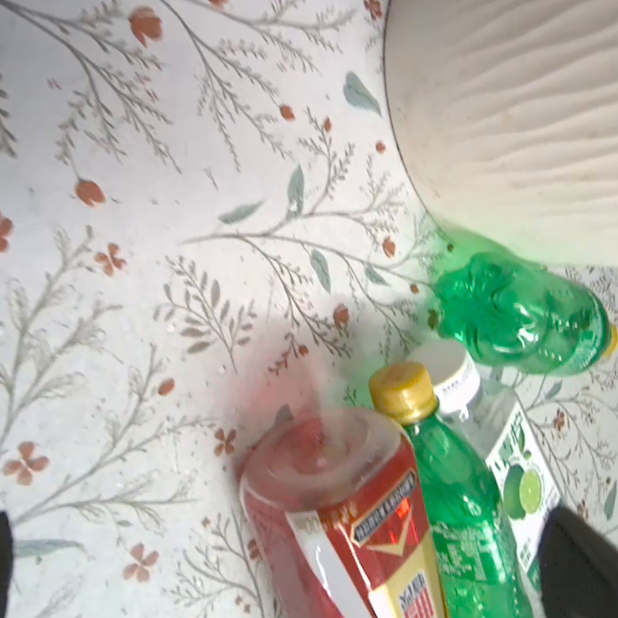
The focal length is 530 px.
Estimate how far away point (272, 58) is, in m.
0.273
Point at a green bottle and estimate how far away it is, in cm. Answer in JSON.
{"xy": [528, 320], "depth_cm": 28.9}
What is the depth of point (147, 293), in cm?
22.5
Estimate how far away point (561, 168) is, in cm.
25.3
